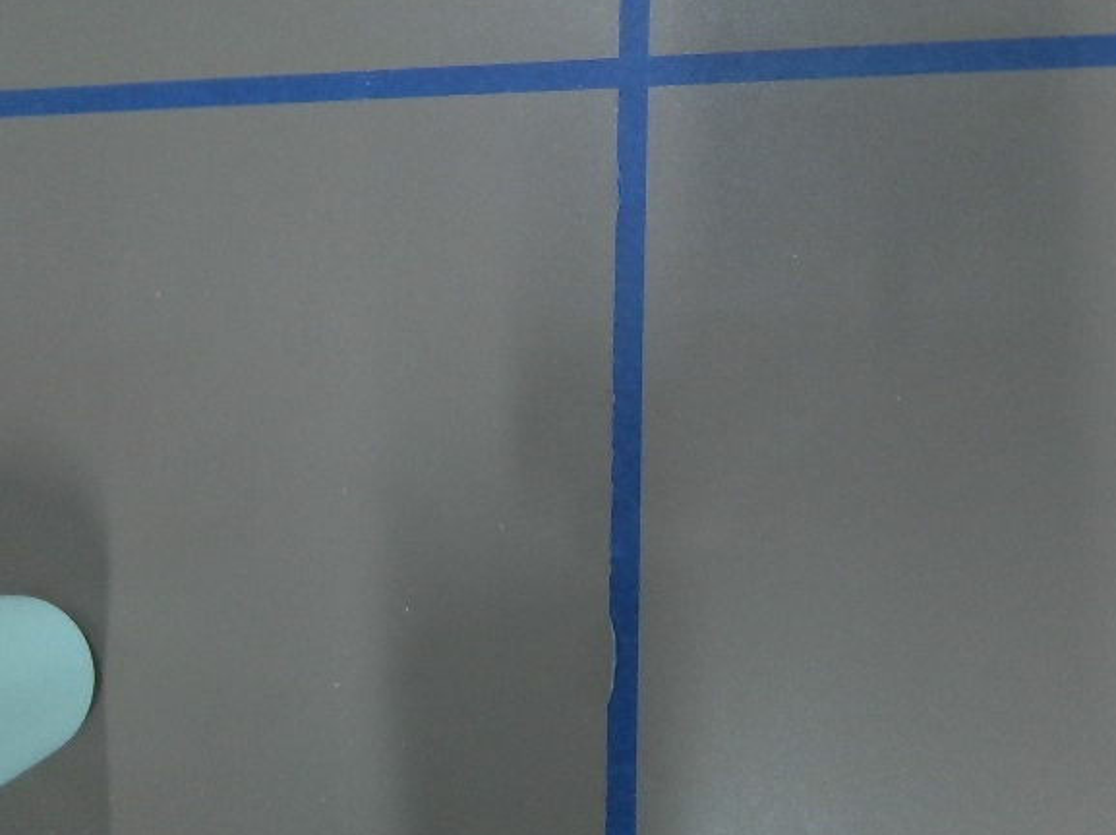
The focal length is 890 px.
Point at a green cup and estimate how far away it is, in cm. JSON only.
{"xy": [29, 687], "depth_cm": 28.4}
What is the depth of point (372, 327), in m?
0.309
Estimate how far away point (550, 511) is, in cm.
29.9
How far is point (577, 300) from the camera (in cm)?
30.0
